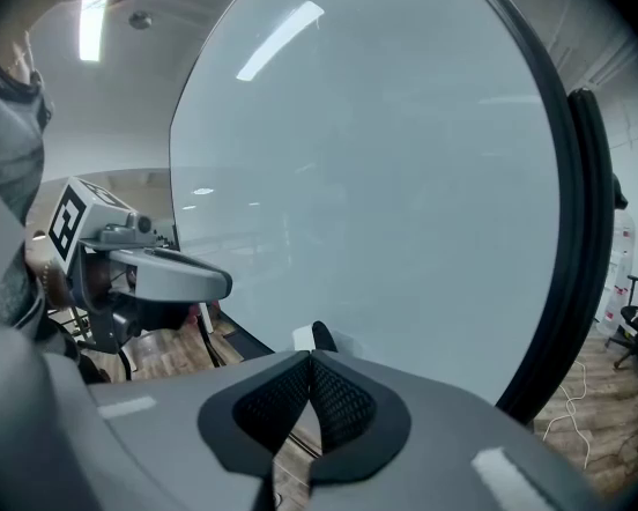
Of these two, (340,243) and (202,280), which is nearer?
(202,280)

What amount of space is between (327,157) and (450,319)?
0.176m

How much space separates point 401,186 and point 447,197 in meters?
0.034

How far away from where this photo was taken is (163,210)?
349.4cm

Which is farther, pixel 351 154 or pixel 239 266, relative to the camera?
pixel 239 266

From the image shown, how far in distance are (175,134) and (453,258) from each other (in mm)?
1032

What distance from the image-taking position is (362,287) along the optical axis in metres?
0.162

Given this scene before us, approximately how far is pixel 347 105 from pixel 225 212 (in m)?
0.285

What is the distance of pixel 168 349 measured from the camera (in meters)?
1.252

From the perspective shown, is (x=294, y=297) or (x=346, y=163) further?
(x=294, y=297)

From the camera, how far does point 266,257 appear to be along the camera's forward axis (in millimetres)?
256

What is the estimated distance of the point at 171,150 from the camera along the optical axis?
63.8 cm

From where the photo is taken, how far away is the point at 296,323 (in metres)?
0.241

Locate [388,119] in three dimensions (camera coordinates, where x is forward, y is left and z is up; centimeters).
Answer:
(11.3, -5.5, 10.6)

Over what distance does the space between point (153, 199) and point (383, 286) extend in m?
5.347

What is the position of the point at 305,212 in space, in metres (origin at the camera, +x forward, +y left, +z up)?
(0.190, 0.014, 0.048)

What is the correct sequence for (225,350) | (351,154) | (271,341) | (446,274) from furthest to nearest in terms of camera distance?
(225,350), (271,341), (351,154), (446,274)

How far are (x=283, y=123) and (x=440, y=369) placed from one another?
30.4 centimetres

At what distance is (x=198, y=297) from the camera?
0.387 ft

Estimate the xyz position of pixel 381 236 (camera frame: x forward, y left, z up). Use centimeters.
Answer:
(14.0, -5.2, 1.6)

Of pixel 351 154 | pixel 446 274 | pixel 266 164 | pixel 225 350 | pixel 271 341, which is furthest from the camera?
pixel 225 350

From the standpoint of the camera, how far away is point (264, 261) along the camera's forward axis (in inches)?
10.35

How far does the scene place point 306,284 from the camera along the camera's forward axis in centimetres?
21.1
